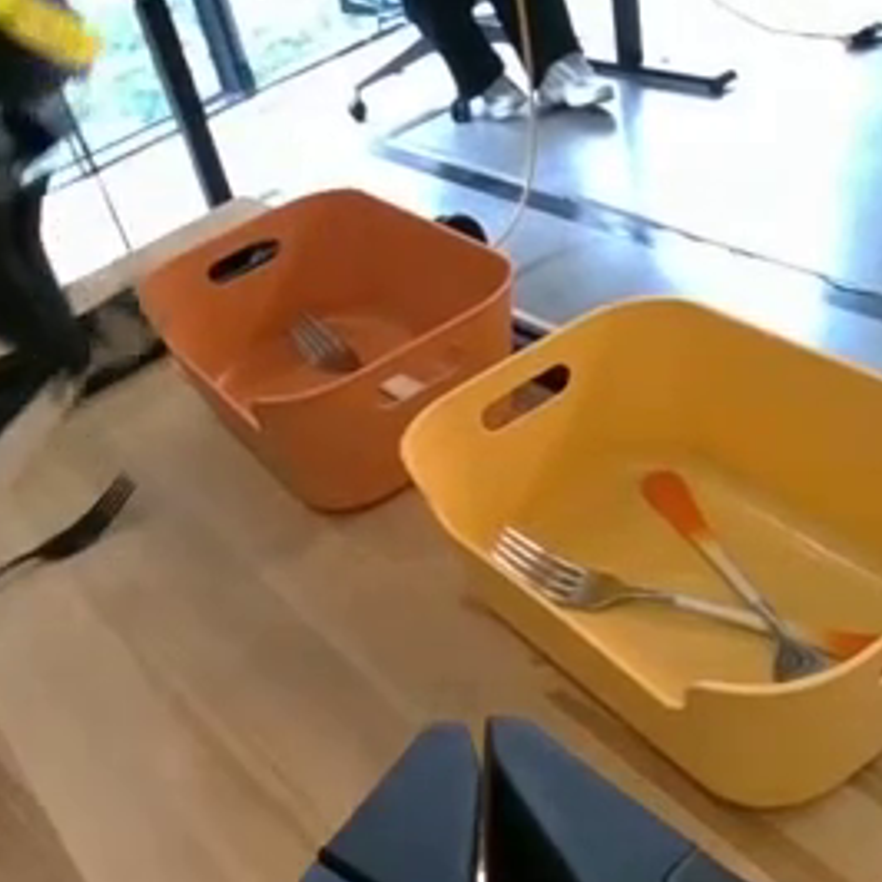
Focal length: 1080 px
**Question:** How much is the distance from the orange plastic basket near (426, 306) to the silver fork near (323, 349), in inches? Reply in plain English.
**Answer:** roughly 2.8 inches

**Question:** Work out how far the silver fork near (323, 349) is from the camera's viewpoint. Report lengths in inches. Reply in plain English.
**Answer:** That's 24.9 inches.

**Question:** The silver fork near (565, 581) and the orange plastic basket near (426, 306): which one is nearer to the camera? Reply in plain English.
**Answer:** I'd say the silver fork.

